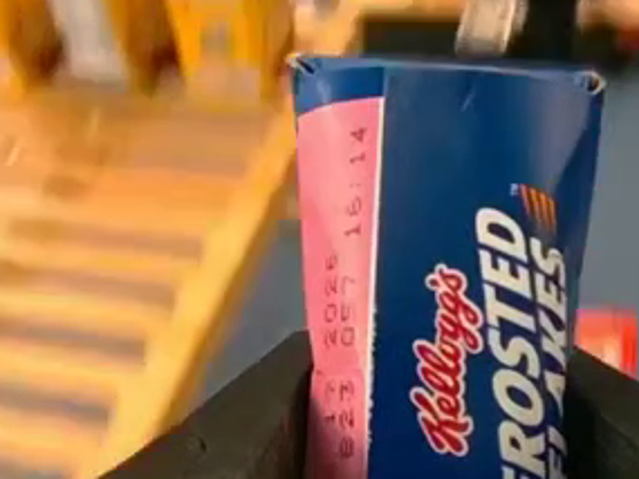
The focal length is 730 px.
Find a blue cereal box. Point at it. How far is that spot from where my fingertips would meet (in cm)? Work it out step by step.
Where the fingertips would meet: pixel (423, 362), depth ~ 11.0 cm
Blue cereal box: pixel (447, 146), depth ~ 8.2 cm
Ahead = object depth - fingertip depth = 8.2 - 11.0 = -2.8 cm
Right of the fingertips ~ 0.0 cm
Down from the fingertips ~ -2.9 cm
Total distance = sqrt(ahead**2 + right**2 + down**2) = sqrt((-2.8)**2 + 0.0**2 + (-2.9)**2) = 4.0 cm
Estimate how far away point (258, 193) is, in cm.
32.4
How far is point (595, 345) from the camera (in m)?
0.300
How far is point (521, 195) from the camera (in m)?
0.082
